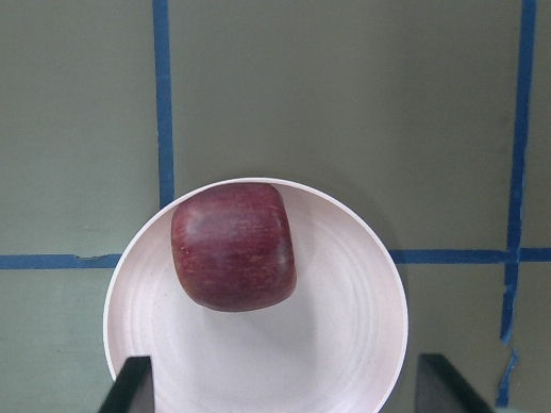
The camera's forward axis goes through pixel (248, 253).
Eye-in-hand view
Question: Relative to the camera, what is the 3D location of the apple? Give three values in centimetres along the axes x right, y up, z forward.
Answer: -0.9, 1.0, 25.9

